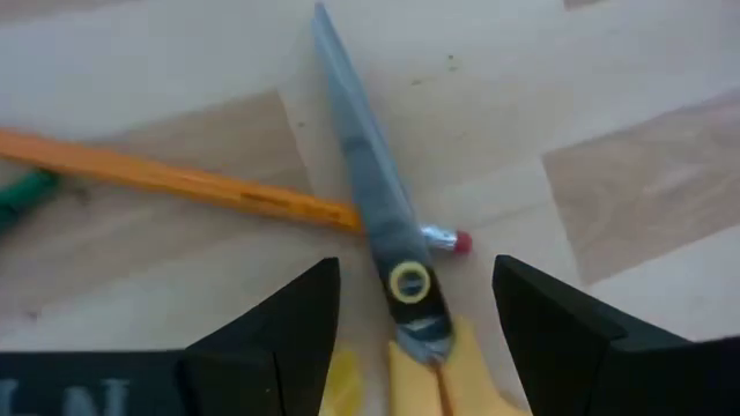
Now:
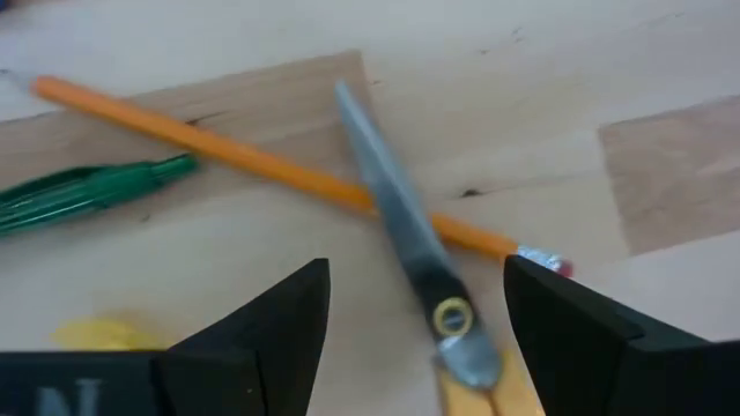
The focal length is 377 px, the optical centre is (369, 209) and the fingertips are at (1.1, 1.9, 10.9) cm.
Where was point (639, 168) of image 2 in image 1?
[586, 193]
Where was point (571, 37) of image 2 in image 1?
[509, 61]
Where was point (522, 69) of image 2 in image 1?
[460, 100]
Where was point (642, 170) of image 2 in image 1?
[588, 195]
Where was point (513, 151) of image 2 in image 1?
[458, 189]
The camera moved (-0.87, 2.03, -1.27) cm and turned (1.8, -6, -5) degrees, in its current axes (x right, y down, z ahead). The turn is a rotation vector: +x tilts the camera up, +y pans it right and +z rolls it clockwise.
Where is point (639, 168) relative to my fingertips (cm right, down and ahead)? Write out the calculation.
Match in image 1: (586, 193)
Lens distortion: small
With the camera's turn undone = (586, 193) rotated by (-1.8, 6, 5) degrees = (642, 226)
Shift in y = 226 - 168 = 58 px
Pixels from centre = 226 - 209 = 17 px
Depth = (focal length * move down - pixels from centre * move ahead) / shift = (377 * 2.03 - 17 * (-1.27)) / 58 = (765.31 - (-21.59)) / 58 = 786.9 / 58 = 13.6 cm
Right of the camera ≈ 9.9 cm
Down from the camera ≈ -1.5 cm
Offset = (right, down, depth) - fingertips = (9.9, -1.5, 13.6) - (1.1, 1.9, 10.9) = (8.8, -3.4, 2.7) cm
If I closed now, would that point be between the fingertips? no
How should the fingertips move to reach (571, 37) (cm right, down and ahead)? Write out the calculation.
Match in image 1: (509, 61)
Lens distortion: small
With the camera's turn undone = (509, 61) rotated by (-1.8, 6, 5) degrees = (567, 83)
Shift in y = 83 - 37 = 46 px
Pixels from centre = 83 - 209 = -126 px
Depth = (focal length * move down - pixels from centre * move ahead) / shift = (377 * 2.03 - (-126) * (-1.27)) / 46 = (765.31 - 160.02) / 46 = 605.29 / 46 = 13.2 cm
Right of the camera = (x - centre x) * depth / focal length = (571 - 369) * 13.2 / 377 = 7.1 cm
Down from the camera = (y - centre y) * depth / focal length = (37 - 209) * 13.2 / 377 = -6.0 cm
Offset = (right, down, depth) - fingertips = (7.1, -6.0, 13.2) - (1.1, 1.9, 10.9) = (6.0, -7.9, 2.3) cm
If I closed now, would that point be between the fingertips? no
